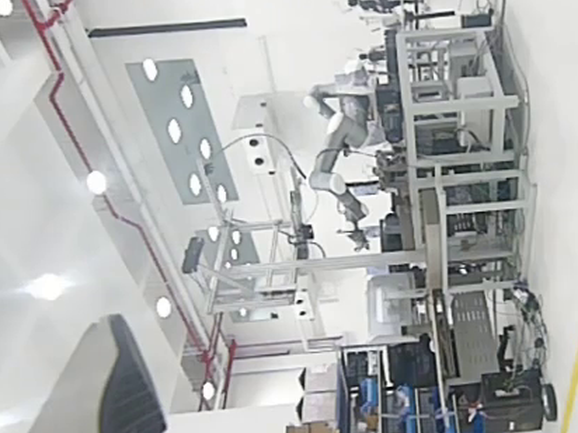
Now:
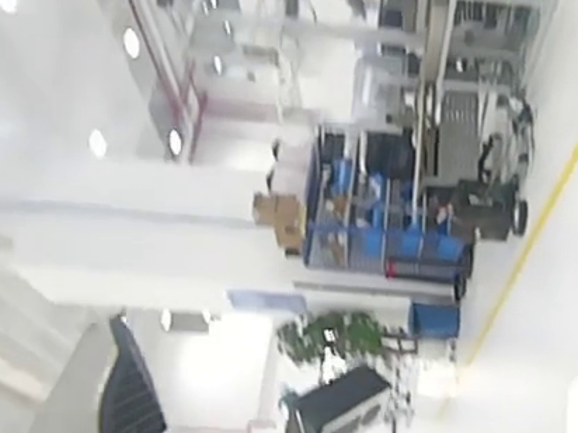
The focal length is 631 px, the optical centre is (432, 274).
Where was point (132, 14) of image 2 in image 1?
[163, 283]
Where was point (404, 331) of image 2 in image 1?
out of view
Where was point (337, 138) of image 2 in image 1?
[360, 356]
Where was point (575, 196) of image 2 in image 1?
out of view
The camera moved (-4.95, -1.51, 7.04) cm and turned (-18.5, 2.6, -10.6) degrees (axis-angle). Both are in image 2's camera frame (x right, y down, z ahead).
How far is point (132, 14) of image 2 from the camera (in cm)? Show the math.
In image 1: (163, 283)
Lens distortion: small
With the camera's turn undone = (163, 283) rotated by (18.5, -2.6, 10.6) degrees = (133, 13)
Parallax in x = 133 - 132 = 1 px, too small to triangulate
Depth ≈ 759.6 cm
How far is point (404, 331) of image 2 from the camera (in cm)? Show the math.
In image 1: out of view, so can't triangulate
Depth ≈ 700.7 cm
